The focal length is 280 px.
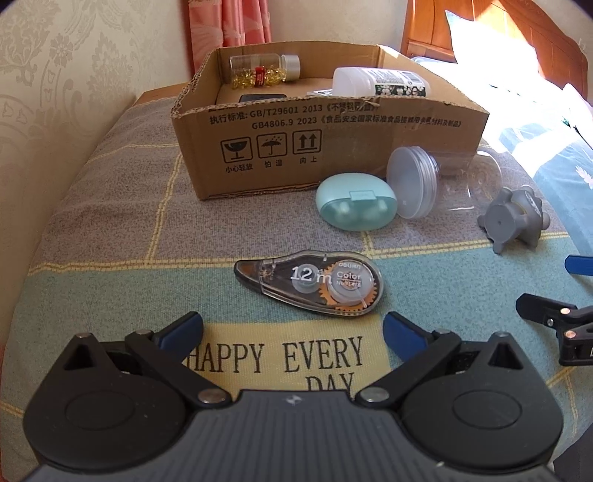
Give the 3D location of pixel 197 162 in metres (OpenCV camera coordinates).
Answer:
(-0.066, -0.060, 0.177)

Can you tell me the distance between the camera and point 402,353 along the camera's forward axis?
112 mm

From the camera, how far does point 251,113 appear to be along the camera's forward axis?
0.508 ft

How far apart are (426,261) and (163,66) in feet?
2.170

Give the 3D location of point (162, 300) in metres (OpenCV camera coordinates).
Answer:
(-0.082, 0.033, 0.158)

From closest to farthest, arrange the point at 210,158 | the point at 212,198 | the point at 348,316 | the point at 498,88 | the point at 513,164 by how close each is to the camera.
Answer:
the point at 348,316 < the point at 210,158 < the point at 212,198 < the point at 513,164 < the point at 498,88

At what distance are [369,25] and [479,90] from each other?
2.182ft

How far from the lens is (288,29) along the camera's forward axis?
1.019 meters

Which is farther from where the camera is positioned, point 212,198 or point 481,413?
point 212,198

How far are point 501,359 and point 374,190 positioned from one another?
0.456 ft

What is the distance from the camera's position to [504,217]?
165 mm

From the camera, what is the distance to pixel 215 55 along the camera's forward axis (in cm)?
28.8

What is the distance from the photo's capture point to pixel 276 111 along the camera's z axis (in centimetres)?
15.6

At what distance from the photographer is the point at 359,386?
12.9 centimetres

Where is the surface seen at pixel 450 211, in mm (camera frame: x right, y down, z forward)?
(133, -32, 206)

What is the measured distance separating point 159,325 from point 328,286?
10.3 cm

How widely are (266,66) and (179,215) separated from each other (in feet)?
0.792

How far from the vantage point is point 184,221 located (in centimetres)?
19.6

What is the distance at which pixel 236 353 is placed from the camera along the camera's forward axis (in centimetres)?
14.1

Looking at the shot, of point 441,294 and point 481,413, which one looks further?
point 441,294

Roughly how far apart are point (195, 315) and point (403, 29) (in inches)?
63.30

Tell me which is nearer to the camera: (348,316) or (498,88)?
(348,316)

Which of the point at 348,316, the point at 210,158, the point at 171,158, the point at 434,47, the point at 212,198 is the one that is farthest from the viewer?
the point at 434,47
